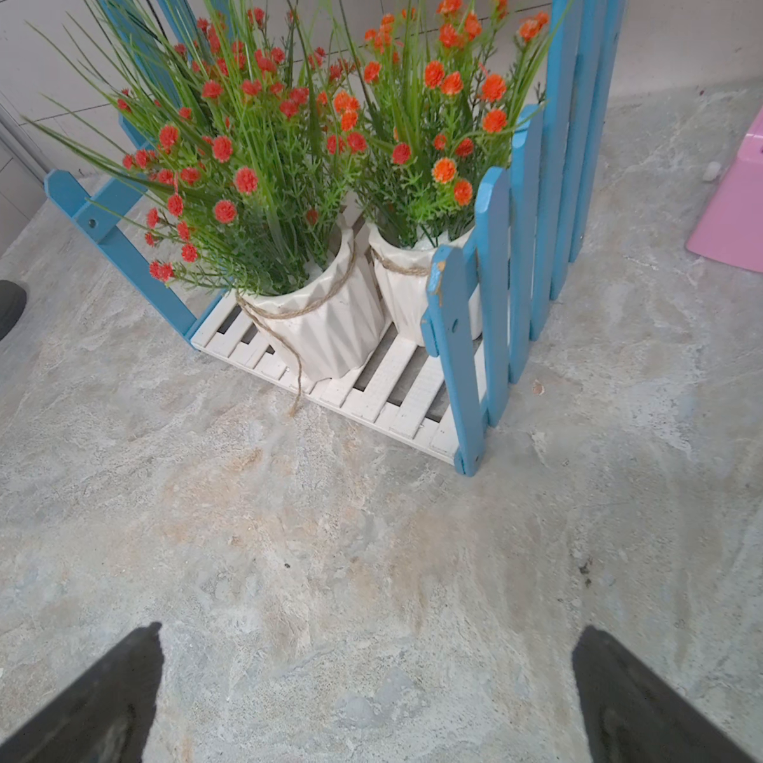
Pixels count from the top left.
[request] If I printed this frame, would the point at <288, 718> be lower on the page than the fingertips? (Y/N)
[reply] Y
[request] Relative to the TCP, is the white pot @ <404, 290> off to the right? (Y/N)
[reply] Y
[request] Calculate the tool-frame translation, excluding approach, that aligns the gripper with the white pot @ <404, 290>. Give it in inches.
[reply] 0.8 inches right / 0.9 inches up
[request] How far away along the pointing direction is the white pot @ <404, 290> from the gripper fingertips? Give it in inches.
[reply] 8.4 inches
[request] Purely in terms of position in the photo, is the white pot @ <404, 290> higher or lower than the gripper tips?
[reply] higher
